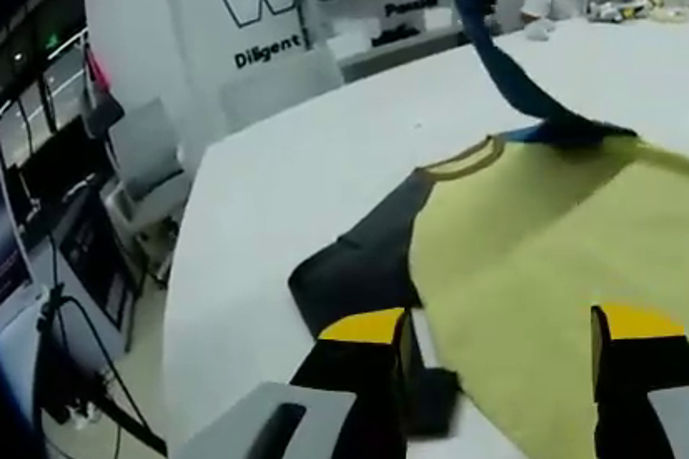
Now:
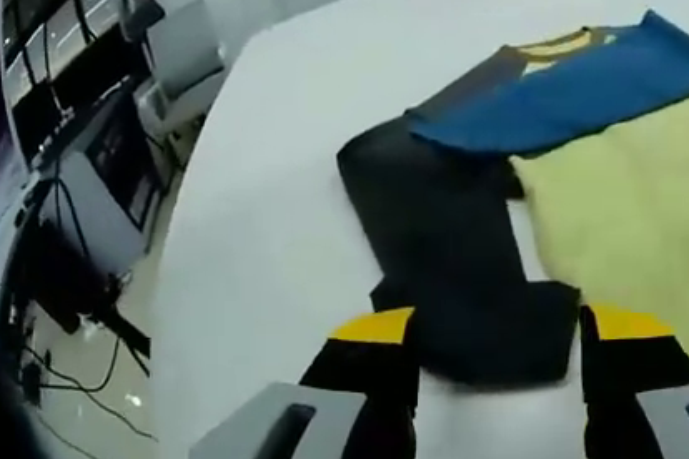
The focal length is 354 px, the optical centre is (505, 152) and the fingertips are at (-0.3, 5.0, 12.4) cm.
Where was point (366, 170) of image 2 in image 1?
[316, 295]
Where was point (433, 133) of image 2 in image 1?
[362, 260]
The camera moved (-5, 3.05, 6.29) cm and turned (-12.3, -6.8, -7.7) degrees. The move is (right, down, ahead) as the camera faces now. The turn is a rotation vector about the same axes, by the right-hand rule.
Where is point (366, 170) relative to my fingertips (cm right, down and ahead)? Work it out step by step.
In image 1: (316, 295)
Lens distortion: too large to triangulate
Depth by eye ≈ 22.4 cm
Right of the camera ≈ -9.3 cm
Down from the camera ≈ 1.2 cm
From the fingertips = (right, down, depth) - fingertips = (-9.3, 1.2, 22.4) - (-0.3, 5.0, 12.4) = (-9.0, -3.8, 10.0) cm
Between the fingers? no
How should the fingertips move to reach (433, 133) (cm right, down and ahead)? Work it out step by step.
In image 1: (362, 260)
Lens distortion: too large to triangulate
Depth by eye ≈ 25.9 cm
Right of the camera = (x - centre x) * depth / focal length = (433 - 505) * 25.9 / 354 = -5.3 cm
Down from the camera = (y - centre y) * depth / focal length = (133 - 152) * 25.9 / 354 = -1.4 cm
From the fingertips = (right, down, depth) - fingertips = (-5.3, -1.4, 25.9) - (-0.3, 5.0, 12.4) = (-5.0, -6.4, 13.5) cm
Between the fingers? no
